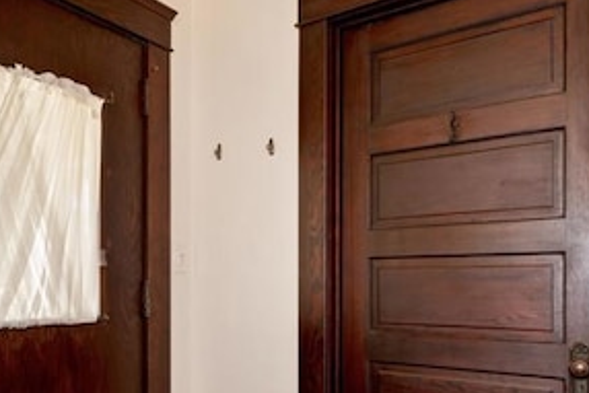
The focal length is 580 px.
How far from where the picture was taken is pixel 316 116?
210cm

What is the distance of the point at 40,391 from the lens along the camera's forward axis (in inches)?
67.6

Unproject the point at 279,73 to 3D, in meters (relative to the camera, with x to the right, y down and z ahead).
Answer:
(-0.07, -0.44, 2.23)

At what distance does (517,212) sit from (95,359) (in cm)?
145

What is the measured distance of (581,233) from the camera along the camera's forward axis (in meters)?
1.69

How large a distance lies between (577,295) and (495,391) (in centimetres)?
37

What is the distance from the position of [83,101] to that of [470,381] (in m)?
1.55

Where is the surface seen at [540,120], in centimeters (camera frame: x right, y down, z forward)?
(71, -21, 178)

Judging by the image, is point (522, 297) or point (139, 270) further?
point (139, 270)

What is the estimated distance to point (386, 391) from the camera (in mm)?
1926

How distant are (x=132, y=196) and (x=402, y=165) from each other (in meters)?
0.97

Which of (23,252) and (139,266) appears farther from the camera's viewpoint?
(139,266)

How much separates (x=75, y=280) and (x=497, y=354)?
136cm

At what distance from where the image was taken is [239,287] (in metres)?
2.23

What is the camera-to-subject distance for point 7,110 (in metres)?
1.70

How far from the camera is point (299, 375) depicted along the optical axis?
2026 mm

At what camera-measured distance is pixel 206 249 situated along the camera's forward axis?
234 cm

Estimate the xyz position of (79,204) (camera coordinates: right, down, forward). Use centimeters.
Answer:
(-72, 3, 189)

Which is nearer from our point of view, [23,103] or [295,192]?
[23,103]

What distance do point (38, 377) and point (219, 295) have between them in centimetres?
77

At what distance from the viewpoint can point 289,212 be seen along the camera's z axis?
214cm
